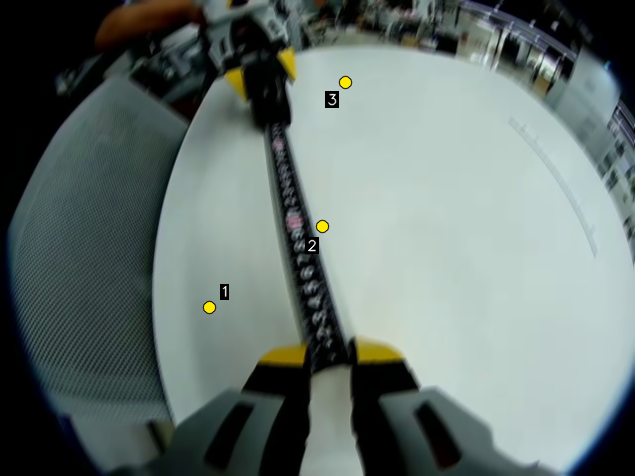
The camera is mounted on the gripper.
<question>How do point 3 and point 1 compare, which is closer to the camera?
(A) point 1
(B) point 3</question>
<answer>A</answer>
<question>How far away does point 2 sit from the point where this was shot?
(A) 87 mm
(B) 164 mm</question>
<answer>B</answer>
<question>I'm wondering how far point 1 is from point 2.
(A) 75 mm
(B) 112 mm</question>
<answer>B</answer>
